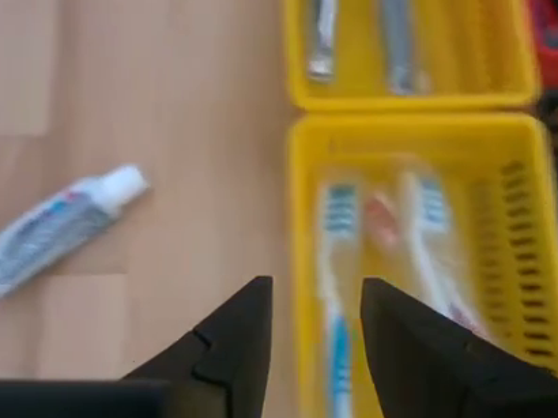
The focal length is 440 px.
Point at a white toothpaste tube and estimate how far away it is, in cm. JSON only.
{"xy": [74, 215], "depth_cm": 21.5}
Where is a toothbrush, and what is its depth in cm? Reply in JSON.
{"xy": [430, 236], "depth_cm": 20.2}
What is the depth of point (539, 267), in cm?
19.1
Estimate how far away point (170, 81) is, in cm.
25.5
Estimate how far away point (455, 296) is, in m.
0.19
